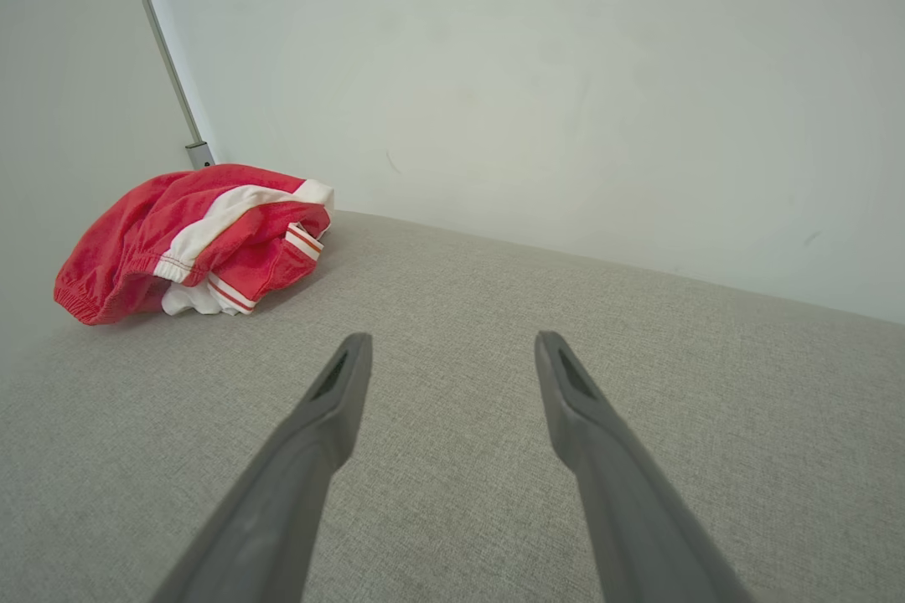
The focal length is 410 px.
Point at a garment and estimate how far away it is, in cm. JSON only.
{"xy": [204, 239], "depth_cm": 29.6}
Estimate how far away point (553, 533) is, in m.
0.173
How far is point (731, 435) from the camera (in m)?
0.204
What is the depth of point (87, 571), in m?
0.187
